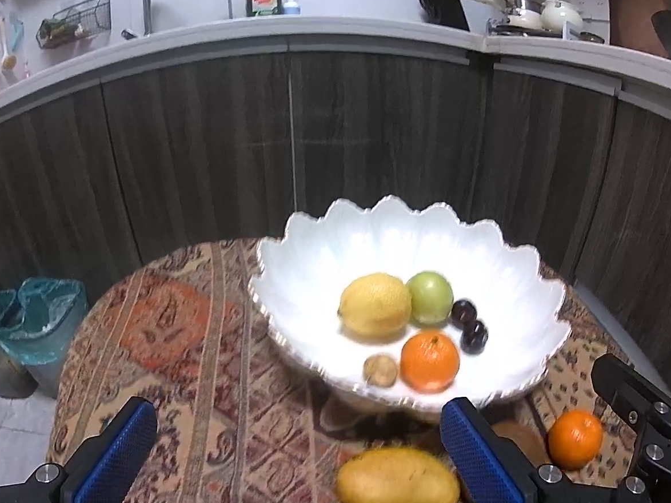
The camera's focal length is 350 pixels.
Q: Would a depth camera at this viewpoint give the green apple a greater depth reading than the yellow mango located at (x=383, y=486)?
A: yes
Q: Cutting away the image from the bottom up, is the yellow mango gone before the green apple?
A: yes
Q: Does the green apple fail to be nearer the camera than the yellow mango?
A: yes
